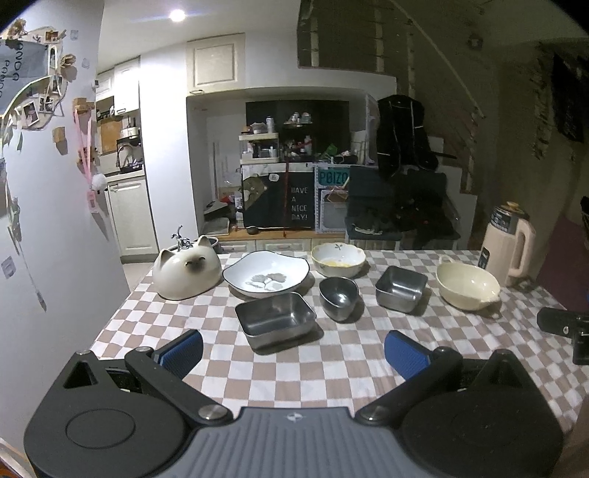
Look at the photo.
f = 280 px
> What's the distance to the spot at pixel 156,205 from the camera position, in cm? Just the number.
214.7
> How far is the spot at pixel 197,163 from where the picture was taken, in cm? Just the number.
212.3
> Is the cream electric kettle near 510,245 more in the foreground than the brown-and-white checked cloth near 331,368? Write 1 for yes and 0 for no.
0
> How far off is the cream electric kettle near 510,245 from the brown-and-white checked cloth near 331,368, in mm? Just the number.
585
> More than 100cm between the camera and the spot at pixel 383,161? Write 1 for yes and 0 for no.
1
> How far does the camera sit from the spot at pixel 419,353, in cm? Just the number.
10.2
